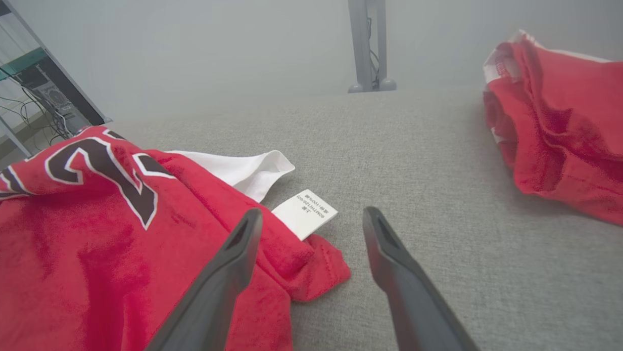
How far does the jersey at 86,233 sit from the label at 303,213, in m? No need to be exact. Answer in a sentence. -> It's about 0.14 m.
Quick one: the spot at 440,156 nearer the lens than the spot at 412,263? Write 1 for yes and 0 for no. -> 0
Tell me if the jersey at 86,233 is farther away than the spot at 137,132. Write 1 for yes and 0 for no. -> 0
What's the distance between the spot at 137,132 and the spot at 232,201, in m? No need to be exact. Answer in a sentence. -> It's about 0.37 m.
